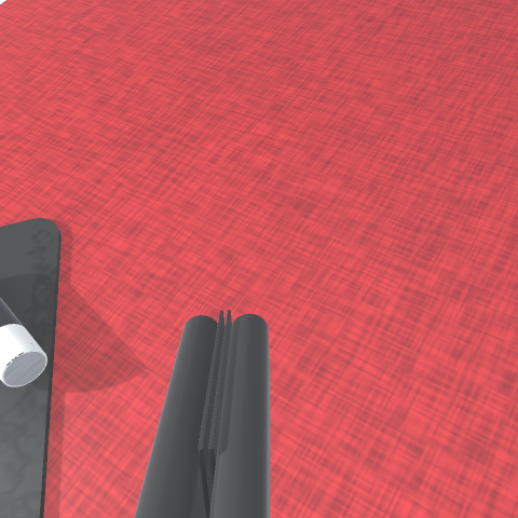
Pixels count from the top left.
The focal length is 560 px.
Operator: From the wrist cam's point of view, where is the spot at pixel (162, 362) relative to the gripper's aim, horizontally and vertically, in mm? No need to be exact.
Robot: Left: 36 mm, down: 74 mm.
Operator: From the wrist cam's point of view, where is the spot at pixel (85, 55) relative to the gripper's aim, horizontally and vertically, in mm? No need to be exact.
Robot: Left: 114 mm, up: 26 mm.
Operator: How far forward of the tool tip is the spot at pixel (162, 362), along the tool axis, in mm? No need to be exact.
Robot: About 99 mm.
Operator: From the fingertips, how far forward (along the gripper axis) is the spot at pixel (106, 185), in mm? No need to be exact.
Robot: About 195 mm.
